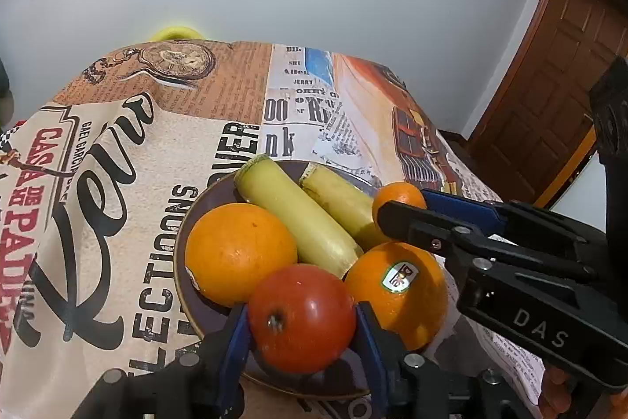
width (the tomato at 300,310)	4.3 centimeters
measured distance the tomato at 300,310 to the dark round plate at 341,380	6.9 centimeters
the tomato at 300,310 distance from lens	9.7 centimeters
